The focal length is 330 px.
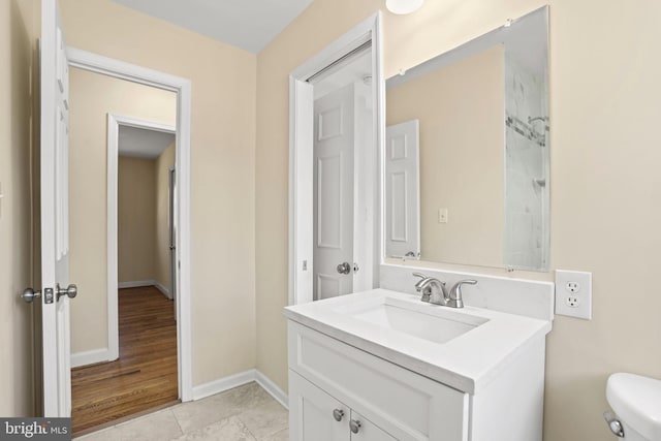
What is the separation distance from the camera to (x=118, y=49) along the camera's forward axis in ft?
6.41

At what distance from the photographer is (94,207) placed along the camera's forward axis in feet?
8.94

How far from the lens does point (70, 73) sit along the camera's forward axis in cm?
262

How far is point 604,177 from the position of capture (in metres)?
0.87

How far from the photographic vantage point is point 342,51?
170 centimetres

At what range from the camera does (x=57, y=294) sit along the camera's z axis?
1.29m

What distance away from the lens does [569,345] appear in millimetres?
930

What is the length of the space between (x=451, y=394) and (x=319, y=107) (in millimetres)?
2076

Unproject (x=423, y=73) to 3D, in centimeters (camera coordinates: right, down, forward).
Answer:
(37, -58, 130)

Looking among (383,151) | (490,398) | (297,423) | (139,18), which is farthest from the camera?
(139,18)

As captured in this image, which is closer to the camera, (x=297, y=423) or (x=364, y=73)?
(x=297, y=423)

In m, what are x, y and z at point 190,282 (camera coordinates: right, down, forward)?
(-0.93, 0.41, 2.19)

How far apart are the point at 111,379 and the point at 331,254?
1903mm

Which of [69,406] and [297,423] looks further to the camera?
[69,406]

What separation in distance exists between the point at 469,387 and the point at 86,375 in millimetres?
2961

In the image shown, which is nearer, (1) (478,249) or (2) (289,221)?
(1) (478,249)

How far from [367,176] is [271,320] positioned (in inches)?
46.9

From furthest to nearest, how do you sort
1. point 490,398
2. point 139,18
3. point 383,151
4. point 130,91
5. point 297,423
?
1. point 130,91
2. point 139,18
3. point 383,151
4. point 297,423
5. point 490,398

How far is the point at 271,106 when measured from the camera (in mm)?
2314

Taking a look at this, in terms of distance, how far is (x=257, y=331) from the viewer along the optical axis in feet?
8.13

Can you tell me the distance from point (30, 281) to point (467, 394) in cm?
187

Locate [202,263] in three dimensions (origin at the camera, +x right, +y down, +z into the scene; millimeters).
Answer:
(-870, 296, 2248)

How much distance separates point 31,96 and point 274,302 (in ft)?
5.55
